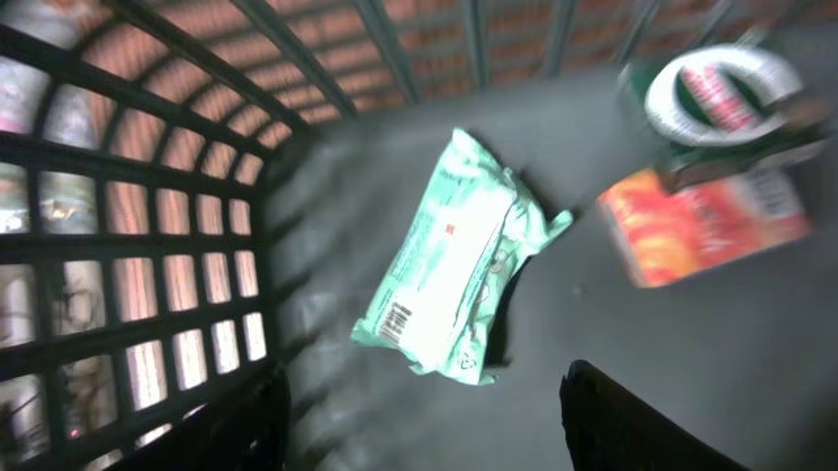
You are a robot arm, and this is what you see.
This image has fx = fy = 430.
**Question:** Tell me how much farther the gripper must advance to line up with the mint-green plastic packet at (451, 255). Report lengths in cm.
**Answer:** 11.6 cm

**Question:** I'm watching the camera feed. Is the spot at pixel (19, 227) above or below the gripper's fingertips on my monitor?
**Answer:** Above

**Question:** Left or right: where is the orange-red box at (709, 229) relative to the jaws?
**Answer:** Right

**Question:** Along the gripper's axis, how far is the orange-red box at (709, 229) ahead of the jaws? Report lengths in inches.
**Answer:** 4.1 in

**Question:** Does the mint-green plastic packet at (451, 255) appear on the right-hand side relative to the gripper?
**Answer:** Yes

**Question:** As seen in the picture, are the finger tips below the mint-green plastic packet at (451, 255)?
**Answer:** Yes

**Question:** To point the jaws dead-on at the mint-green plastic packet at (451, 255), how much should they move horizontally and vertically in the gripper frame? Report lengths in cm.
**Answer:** 1.5 cm right, 3.0 cm down

